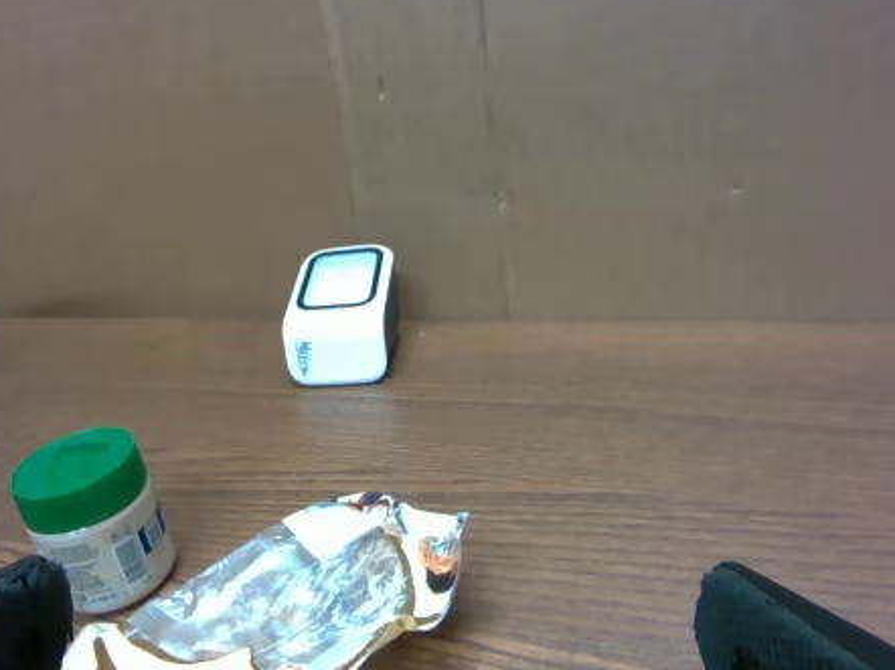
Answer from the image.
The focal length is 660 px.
Is the gripper to the left of the jar in the image?

no

How far forward must the end effector still travel before its fingertips draw level with the jar in metres?

0.199 meters

